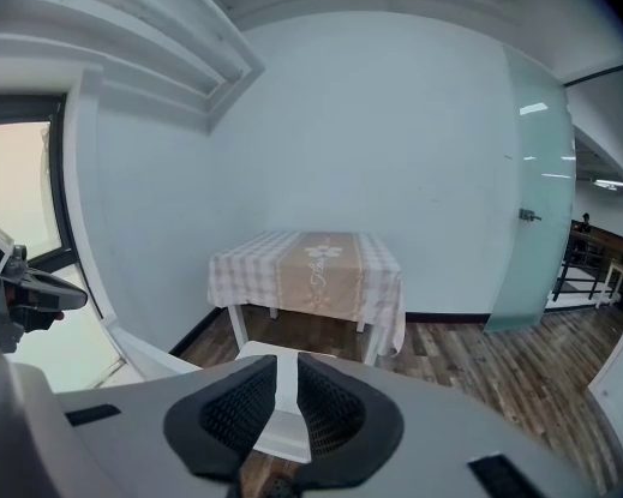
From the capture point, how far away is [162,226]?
882 millimetres

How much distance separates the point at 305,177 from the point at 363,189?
39.7 cm

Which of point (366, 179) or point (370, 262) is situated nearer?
point (370, 262)

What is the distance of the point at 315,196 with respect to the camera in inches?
48.98

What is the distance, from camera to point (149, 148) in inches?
28.91

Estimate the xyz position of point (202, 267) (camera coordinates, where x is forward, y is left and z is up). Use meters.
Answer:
(1.224, 0.828, -0.129)

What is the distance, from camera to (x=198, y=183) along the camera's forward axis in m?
1.159

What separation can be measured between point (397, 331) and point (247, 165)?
138.0 cm

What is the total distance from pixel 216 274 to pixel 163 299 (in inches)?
20.58

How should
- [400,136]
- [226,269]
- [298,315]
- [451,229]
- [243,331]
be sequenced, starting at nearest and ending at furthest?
[226,269]
[243,331]
[400,136]
[451,229]
[298,315]

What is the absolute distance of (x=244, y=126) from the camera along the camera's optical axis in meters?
1.168

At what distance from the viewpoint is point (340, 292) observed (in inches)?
26.22

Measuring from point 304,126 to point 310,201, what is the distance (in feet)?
1.699

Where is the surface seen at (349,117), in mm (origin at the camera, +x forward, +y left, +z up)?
(1067, -267, 870)

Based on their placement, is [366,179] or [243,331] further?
[366,179]

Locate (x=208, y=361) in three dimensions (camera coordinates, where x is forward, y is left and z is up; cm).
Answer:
(95.4, 67.7, -75.0)

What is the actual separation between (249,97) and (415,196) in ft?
4.507

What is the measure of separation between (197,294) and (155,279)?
0.393 metres

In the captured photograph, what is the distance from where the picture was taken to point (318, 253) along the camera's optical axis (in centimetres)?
78.2

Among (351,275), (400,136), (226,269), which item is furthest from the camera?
(400,136)

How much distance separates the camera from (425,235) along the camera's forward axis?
3.907ft

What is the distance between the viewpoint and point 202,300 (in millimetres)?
1222

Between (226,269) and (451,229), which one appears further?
(451,229)
